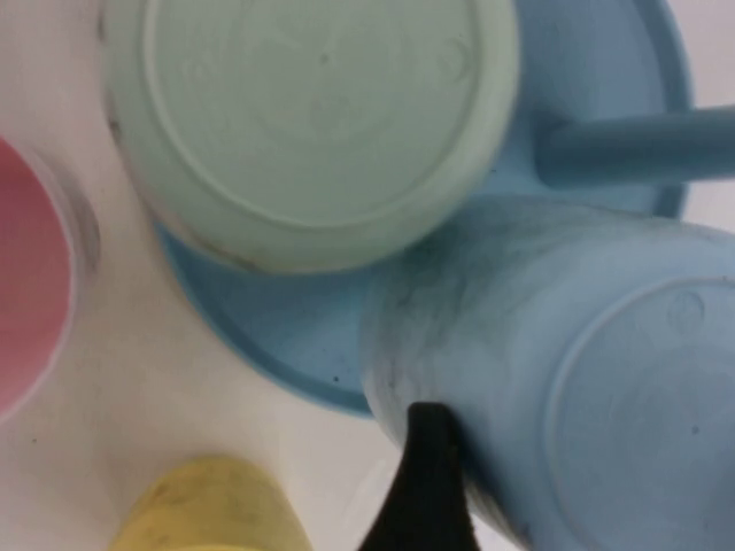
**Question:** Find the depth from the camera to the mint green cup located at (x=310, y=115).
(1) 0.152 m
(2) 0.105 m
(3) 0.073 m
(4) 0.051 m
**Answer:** (2)

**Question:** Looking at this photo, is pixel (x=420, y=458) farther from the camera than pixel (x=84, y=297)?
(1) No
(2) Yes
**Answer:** (1)

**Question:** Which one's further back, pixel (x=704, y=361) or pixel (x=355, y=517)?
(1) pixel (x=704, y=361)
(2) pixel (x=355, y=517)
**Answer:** (2)

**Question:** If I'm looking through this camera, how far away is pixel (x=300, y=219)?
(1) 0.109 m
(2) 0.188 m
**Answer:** (1)

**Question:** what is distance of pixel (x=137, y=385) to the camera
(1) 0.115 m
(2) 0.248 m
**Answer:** (2)

